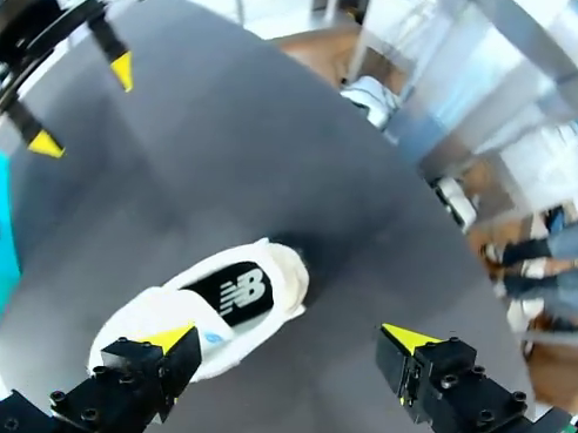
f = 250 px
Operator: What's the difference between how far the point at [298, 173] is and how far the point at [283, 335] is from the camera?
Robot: Approximately 0.056 meters.
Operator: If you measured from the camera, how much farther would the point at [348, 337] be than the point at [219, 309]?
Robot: Approximately 0.035 meters.
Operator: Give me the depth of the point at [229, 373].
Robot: Approximately 0.243 meters.
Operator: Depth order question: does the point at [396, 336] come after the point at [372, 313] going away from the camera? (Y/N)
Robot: N.
